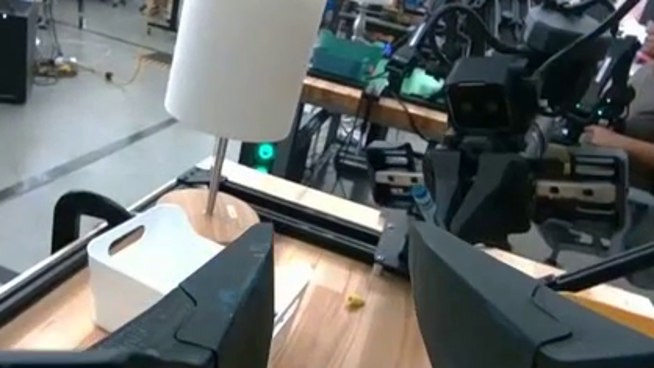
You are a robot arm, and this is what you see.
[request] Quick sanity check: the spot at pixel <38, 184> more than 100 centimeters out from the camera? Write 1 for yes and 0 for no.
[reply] 1
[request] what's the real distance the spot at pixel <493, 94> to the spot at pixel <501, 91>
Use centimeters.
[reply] 0.6
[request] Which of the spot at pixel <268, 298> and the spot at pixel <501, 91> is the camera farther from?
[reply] spot at pixel <501, 91>
